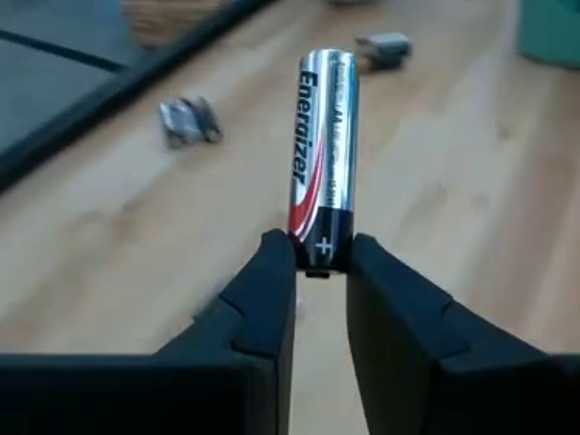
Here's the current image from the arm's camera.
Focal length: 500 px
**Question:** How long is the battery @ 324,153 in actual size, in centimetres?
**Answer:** 4.9 cm

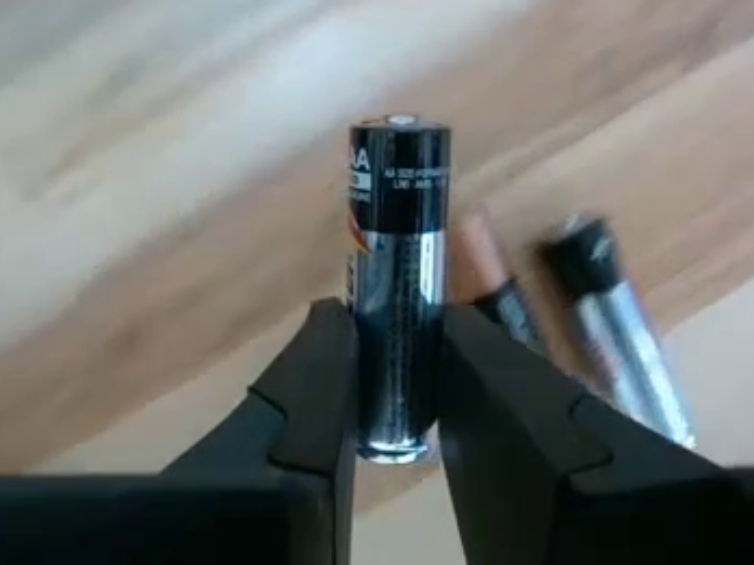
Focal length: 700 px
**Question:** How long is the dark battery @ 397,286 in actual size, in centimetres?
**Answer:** 4.6 cm

